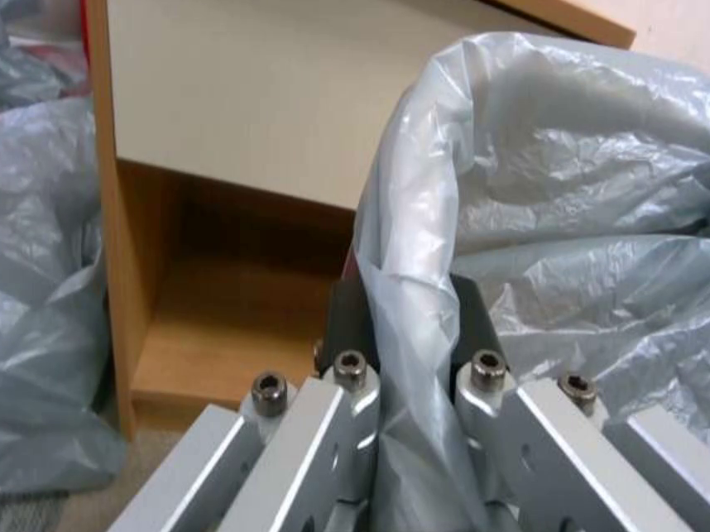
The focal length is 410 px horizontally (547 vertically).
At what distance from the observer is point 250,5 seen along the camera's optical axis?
10.56 inches

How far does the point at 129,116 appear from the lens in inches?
11.63

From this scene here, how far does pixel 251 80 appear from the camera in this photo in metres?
0.293

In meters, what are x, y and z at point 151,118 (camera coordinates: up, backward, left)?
(0.082, -0.298, 0.149)

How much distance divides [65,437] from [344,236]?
441 millimetres

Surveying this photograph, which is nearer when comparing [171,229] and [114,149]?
[114,149]

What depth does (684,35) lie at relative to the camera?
67.6 cm

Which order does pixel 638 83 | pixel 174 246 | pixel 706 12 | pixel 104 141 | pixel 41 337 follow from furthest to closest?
pixel 706 12
pixel 174 246
pixel 41 337
pixel 104 141
pixel 638 83

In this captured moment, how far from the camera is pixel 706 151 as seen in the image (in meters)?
0.136

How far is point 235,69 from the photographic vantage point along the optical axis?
11.33 inches

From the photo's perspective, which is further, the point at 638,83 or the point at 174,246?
the point at 174,246

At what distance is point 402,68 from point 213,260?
0.378 metres

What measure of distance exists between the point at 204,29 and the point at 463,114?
227 mm

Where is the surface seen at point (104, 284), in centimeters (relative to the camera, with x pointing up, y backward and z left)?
(-1.3, -39.9, 24.6)

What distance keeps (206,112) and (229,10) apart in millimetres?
59

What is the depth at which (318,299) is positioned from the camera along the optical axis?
58.9cm

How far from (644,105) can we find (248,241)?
0.560 metres

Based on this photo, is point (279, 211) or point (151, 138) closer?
point (151, 138)

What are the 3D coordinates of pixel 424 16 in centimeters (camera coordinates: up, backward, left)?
(13.2, -28.3, -4.9)

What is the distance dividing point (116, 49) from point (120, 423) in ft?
1.008

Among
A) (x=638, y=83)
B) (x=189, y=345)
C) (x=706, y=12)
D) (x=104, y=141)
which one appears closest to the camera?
(x=638, y=83)

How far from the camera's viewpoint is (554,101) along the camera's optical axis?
0.122 m

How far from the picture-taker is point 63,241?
0.392m
